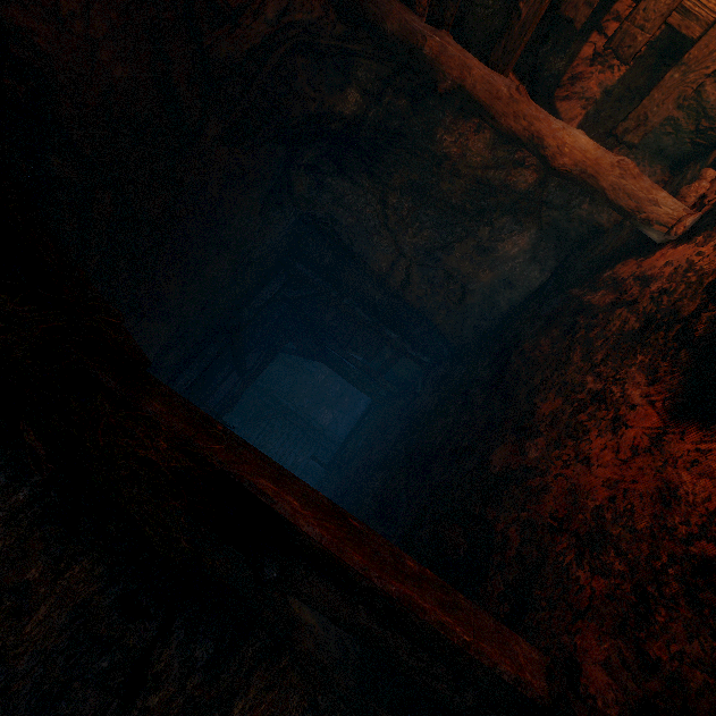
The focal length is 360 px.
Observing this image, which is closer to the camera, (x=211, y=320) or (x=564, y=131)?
(x=564, y=131)

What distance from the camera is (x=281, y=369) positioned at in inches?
639

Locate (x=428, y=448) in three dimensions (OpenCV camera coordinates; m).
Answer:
(1.09, 1.41, 5.68)

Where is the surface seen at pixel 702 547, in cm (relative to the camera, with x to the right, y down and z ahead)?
(150, 82, 159)

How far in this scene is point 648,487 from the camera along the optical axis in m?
2.02

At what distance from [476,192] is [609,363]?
325 centimetres

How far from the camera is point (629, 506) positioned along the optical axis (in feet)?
6.77

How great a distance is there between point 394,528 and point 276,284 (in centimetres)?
583

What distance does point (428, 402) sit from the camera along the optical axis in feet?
24.9

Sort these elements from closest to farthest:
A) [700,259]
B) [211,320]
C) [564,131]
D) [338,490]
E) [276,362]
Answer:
[700,259] < [564,131] < [211,320] < [338,490] < [276,362]

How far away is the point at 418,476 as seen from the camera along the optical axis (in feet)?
17.5

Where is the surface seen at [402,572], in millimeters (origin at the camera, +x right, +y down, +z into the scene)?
(205, 1009, 1716)

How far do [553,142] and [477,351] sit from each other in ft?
12.1

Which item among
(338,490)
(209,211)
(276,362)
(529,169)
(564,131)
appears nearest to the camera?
(564,131)

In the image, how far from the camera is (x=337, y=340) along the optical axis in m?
11.3

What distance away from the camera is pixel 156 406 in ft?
5.54

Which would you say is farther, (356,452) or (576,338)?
(356,452)

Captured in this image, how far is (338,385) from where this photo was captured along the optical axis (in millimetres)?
17097

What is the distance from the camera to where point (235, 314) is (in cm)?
819

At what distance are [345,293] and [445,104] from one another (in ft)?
16.5

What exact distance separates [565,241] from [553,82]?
87.2 inches

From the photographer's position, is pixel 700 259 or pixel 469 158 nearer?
pixel 700 259

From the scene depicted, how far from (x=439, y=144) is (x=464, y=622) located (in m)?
4.98
